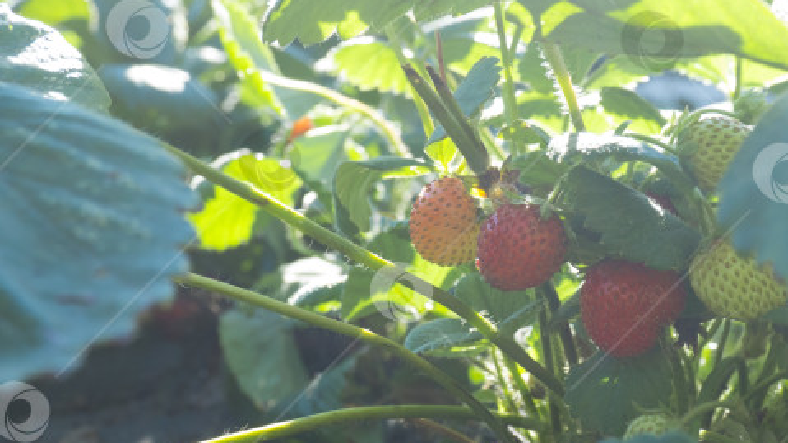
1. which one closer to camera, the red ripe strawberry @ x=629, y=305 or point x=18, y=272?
point x=18, y=272
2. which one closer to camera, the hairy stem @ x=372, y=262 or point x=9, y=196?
point x=9, y=196
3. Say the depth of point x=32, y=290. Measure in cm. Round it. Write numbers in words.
thirty-one centimetres
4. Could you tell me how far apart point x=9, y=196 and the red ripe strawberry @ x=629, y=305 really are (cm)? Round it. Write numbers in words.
seventeen centimetres
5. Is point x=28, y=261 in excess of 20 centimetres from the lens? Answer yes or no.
yes
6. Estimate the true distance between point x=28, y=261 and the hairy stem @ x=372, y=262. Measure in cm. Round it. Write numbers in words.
fifteen centimetres
